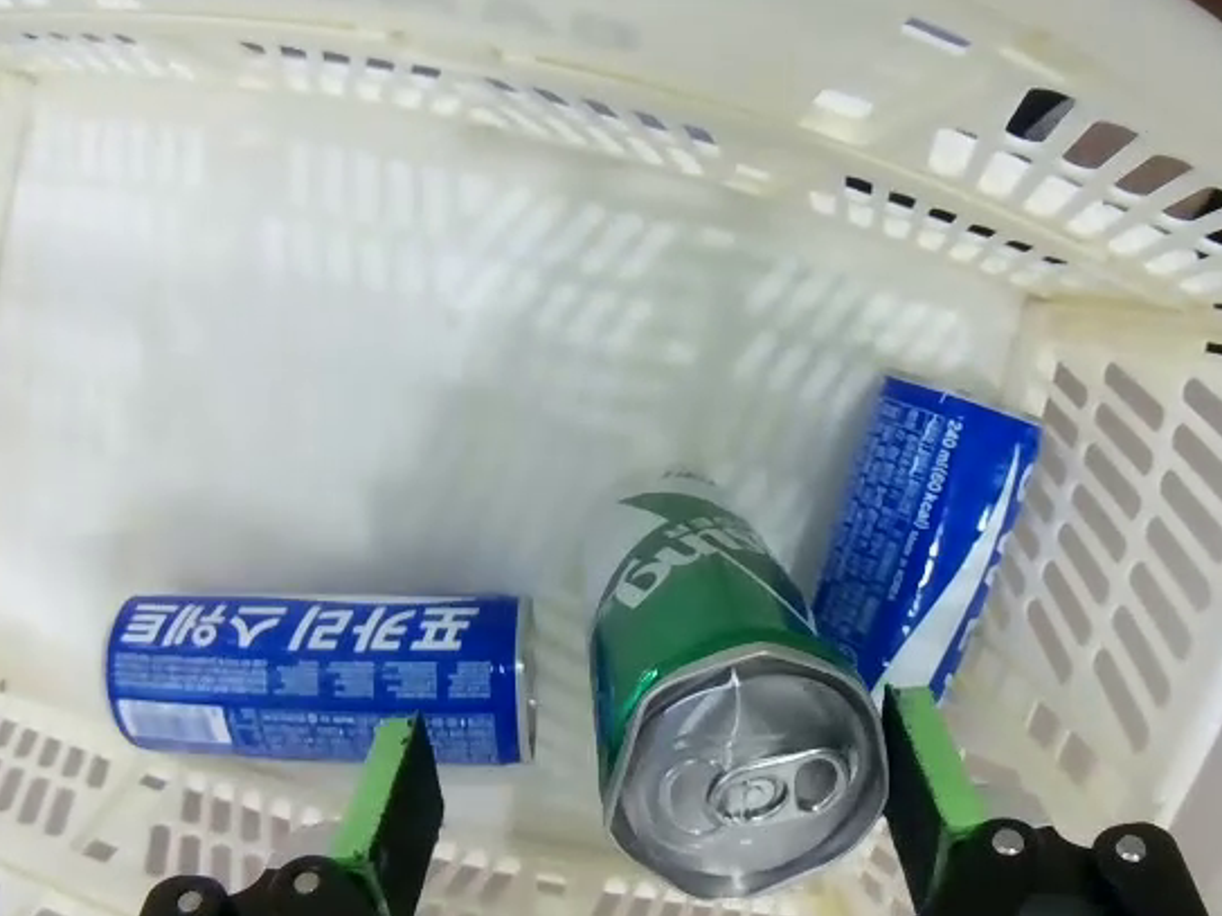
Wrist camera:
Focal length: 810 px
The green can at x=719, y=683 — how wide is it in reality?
1.8 inches
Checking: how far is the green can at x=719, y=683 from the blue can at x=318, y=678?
5.3 inches
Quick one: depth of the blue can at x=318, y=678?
8.5 inches
